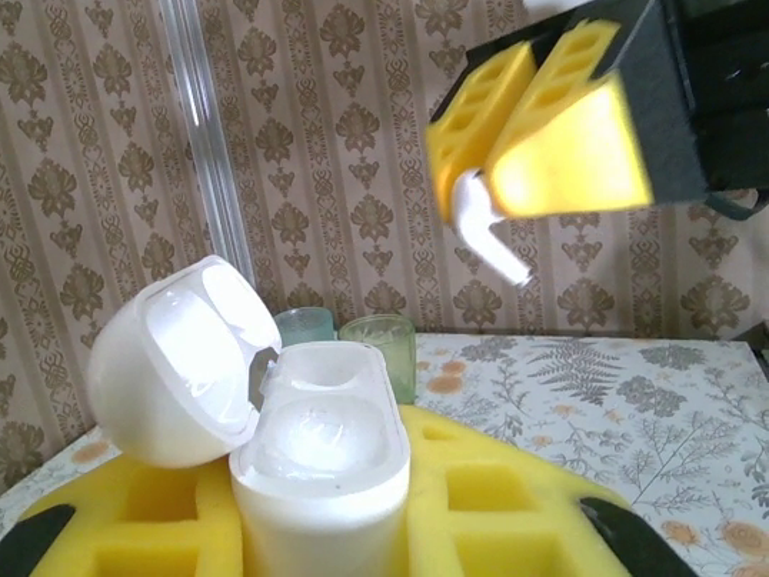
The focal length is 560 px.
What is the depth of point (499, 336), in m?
0.727
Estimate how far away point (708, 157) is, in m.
0.165
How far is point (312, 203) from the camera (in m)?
0.870
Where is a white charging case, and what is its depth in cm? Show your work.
Pixel: (192, 380)
Edges: (133, 300), (398, 529)
Size in pixels = √((398 − 133)² + (529 − 300)²) = 350 px
Actual size ≈ 3.8 cm
Depth = focal length × actual size ÷ size in pixels = 560 × 3.8 ÷ 350 = 6.1 cm
